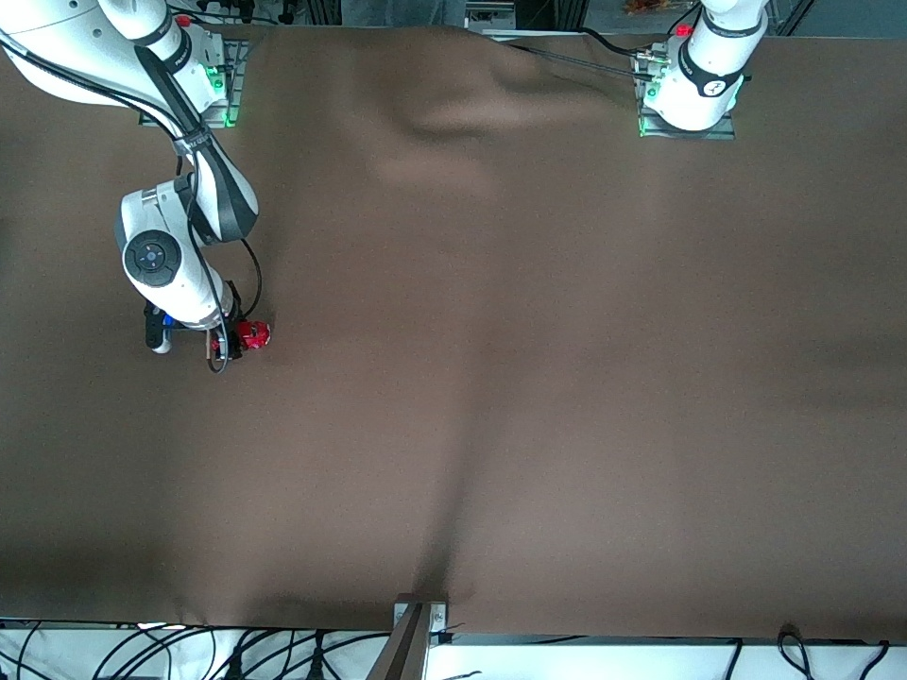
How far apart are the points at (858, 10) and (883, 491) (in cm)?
216.9
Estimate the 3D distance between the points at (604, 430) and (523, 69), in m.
0.755
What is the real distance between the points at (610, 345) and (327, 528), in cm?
58.2
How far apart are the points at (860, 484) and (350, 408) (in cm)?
86.5
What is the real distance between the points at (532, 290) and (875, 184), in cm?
72.1
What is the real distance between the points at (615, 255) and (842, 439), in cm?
49.5
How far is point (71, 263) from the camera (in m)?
1.152
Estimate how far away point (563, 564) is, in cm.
98.5
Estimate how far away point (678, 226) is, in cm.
117.3
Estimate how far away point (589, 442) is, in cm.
104.6
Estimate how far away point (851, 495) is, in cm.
102.0
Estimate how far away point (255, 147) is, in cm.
122.9
